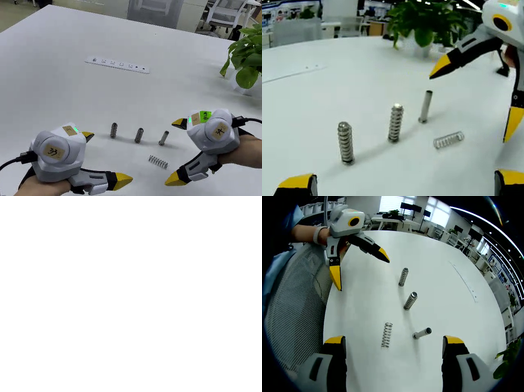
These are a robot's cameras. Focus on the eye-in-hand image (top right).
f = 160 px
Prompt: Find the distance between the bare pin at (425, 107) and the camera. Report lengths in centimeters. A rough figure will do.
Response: 27

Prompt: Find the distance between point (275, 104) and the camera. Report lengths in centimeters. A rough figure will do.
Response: 27

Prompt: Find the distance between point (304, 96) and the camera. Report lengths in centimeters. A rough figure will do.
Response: 32

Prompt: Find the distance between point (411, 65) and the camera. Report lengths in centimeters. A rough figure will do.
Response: 59

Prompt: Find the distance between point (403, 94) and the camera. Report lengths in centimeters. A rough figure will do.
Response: 37

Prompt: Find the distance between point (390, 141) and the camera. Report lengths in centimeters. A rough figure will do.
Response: 23

